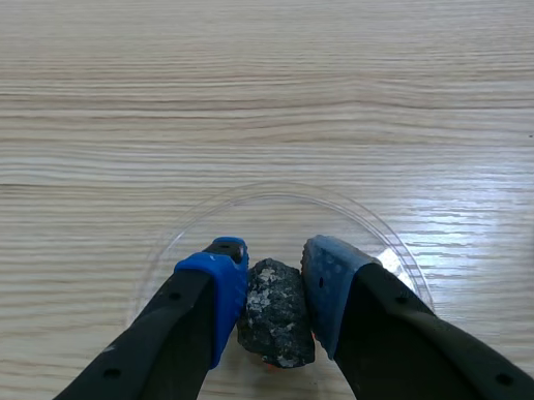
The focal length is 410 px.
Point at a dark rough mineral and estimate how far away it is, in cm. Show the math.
Location: (272, 326)
Opposite edges: (239, 320), (306, 308)
Apparent size = √((306 - 239)² + (320 - 308)²) = 68 px
Physical size ≈ 2.2 cm
Depth = focal length × physical size / apparent size = 410 × 2.2 / 68 = 13.3 cm
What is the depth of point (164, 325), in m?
0.089
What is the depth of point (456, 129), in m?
0.150
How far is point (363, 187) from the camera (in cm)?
14.4
